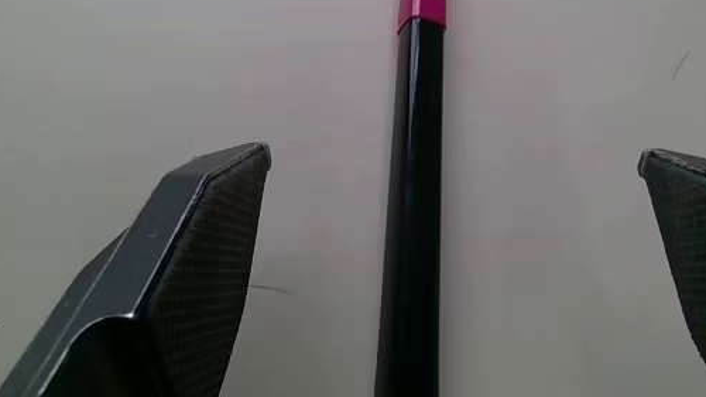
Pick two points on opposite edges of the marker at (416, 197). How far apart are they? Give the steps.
Physical size ≈ 1.1 cm
Edges: (388, 197), (441, 198)
Size in pixels = √((441 - 388)² + (198 - 197)²) = 53 px
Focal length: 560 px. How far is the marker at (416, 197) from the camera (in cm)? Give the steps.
Distance from the camera = focal length · physical size / size in pixels = 560 · 1.1 / 53 = 11.6 cm
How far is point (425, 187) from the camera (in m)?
0.119
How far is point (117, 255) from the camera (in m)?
0.061
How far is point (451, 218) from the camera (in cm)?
12.9
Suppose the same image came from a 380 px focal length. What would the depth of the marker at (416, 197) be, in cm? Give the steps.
Distance from the camera = focal length · physical size / size in pixels = 380 · 1.1 / 53 = 7.9 cm
